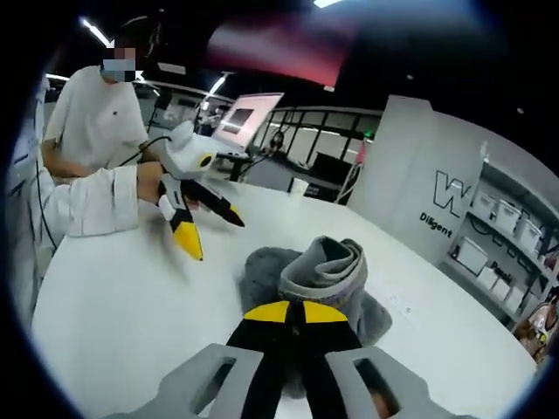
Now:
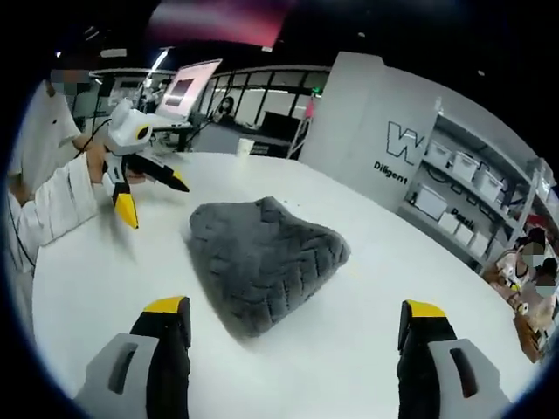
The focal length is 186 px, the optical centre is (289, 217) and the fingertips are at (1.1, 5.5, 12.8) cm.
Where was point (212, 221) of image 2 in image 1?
[276, 268]
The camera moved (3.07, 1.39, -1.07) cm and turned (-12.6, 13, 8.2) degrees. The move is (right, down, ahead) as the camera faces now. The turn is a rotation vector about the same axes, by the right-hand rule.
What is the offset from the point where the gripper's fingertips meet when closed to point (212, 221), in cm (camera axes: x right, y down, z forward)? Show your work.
Match in image 1: (276, 268)
Lens distortion: too large to triangulate
Estimated depth ≈ 22.8 cm
Right of the camera ≈ -10.1 cm
Down from the camera ≈ 0.5 cm
Offset = (right, down, depth) - fingertips = (-10.1, 0.5, 22.8) - (1.1, 5.5, 12.8) = (-11.2, -5.0, 10.0) cm
Would closing now pinch that exact spot? no
